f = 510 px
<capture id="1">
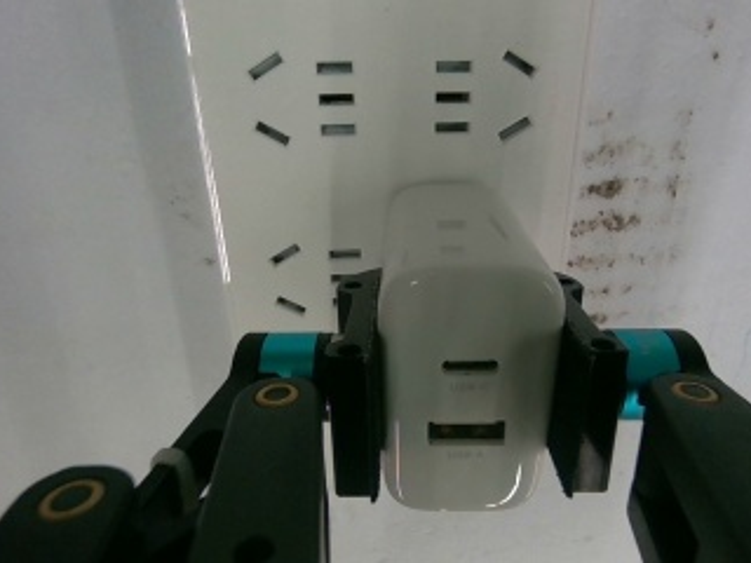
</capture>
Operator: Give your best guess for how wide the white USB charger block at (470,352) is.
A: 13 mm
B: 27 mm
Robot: B
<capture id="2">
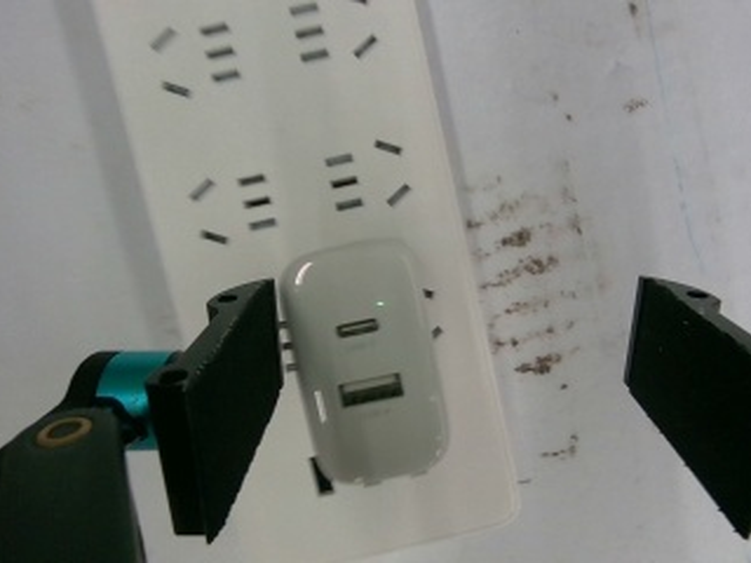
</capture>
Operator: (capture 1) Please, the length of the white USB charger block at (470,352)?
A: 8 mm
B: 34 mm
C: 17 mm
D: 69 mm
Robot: D
